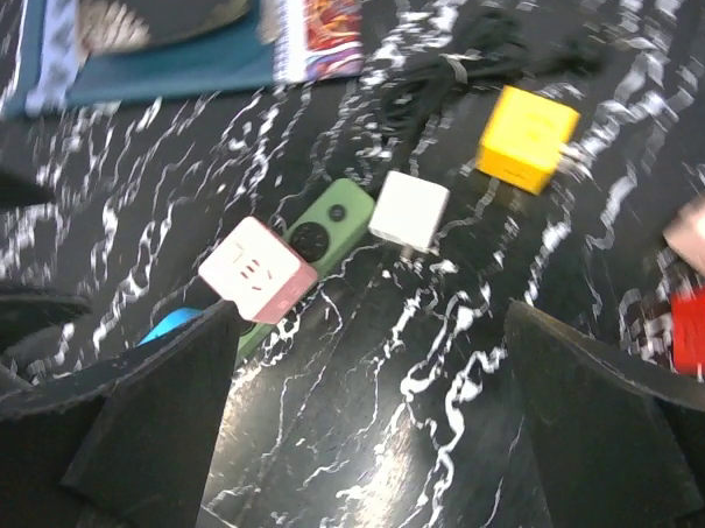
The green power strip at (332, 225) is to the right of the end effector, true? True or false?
false
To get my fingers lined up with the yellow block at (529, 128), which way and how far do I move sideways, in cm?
Approximately 13 cm right.
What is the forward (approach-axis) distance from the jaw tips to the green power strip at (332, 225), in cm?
About 20 cm along the axis.
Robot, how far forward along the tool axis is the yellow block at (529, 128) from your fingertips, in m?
Estimated 0.24 m.
